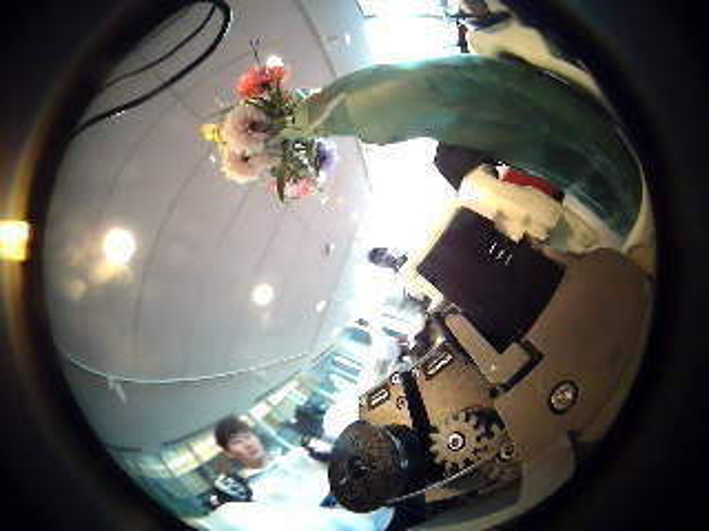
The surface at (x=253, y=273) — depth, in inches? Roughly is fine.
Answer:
The surface at (x=253, y=273) sits 68 inches from the camera.
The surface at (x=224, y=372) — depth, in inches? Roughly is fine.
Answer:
The surface at (x=224, y=372) sits 58 inches from the camera.
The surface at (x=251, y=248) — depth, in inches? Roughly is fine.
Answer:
The surface at (x=251, y=248) sits 64 inches from the camera.
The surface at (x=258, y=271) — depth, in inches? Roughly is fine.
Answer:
The surface at (x=258, y=271) sits 70 inches from the camera.
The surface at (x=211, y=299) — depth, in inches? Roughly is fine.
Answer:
The surface at (x=211, y=299) sits 51 inches from the camera.
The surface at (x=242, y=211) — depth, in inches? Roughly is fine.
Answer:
The surface at (x=242, y=211) sits 56 inches from the camera.
